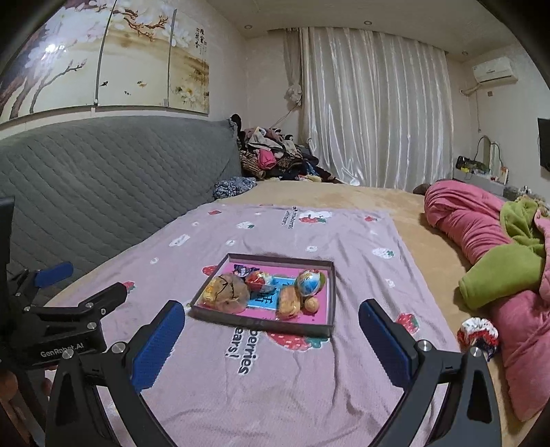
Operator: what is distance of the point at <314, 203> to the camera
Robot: 1.152 m
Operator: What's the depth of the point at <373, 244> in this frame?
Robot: 0.662 m
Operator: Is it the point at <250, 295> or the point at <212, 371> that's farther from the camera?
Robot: The point at <250, 295>
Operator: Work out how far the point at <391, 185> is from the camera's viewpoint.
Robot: 2.400 m
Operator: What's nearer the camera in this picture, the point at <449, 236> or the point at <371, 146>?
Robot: The point at <449, 236>
